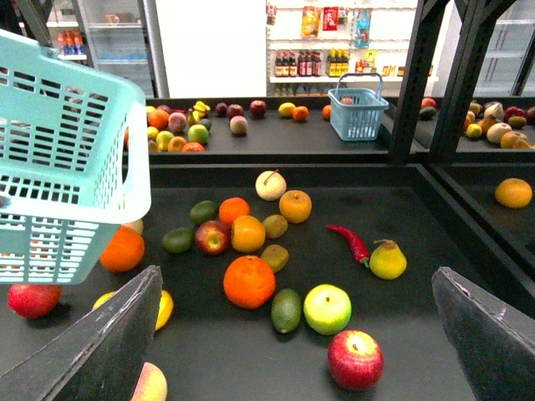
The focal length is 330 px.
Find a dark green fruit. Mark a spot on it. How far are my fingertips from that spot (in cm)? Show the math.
Where the fingertips would meet: at (293, 279), depth ≈ 10.0 cm
Dark green fruit: at (287, 309), depth ≈ 57.4 cm
Forward = object depth - fingertip depth = 57.4 - 10.0 = 47.4 cm
Right of the fingertips ≈ 2.6 cm
Down from the fingertips ≈ 15.9 cm
Distance = √(forward² + right² + down²) = √(47.4² + 2.6² + 15.9²) = 50.1 cm
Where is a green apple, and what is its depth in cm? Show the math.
Pixel: (328, 307)
Edge pixels: (327, 284), (327, 335)
Apparent size = 335 - 284 = 51 px
Physical size ≈ 8.6 cm
Depth = focal length · physical size / apparent size = 330 · 8.6 / 51 = 55.6 cm
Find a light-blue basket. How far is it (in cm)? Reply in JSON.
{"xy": [67, 167], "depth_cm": 57.2}
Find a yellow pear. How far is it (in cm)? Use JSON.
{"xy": [388, 260], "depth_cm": 67.8}
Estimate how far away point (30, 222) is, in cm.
34.3
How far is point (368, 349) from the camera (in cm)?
48.5
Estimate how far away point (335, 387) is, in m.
0.498
